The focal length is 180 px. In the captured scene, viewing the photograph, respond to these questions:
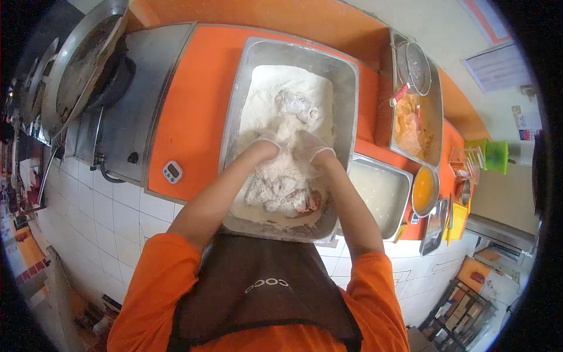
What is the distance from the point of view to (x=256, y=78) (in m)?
0.515

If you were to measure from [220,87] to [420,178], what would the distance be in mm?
930

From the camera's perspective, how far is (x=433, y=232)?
658 mm

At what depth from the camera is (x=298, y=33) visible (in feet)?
2.170

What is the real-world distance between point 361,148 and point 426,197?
48.5cm

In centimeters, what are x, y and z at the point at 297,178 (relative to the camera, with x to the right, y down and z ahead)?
(7.0, 0.9, 47.8)

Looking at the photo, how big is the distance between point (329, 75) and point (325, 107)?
0.378ft

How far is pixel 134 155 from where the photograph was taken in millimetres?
504

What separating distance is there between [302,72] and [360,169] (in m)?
0.377

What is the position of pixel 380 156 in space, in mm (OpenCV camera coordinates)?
(413, -71, 592)

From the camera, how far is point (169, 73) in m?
0.497

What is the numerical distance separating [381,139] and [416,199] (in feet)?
1.164

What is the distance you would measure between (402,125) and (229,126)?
0.643 metres

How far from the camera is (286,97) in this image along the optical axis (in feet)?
1.628

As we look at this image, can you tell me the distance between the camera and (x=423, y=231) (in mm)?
665

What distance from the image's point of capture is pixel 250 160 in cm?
39.5

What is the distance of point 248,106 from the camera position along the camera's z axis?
517 mm

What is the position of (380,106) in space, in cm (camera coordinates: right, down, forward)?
(43.2, -27.2, 58.2)
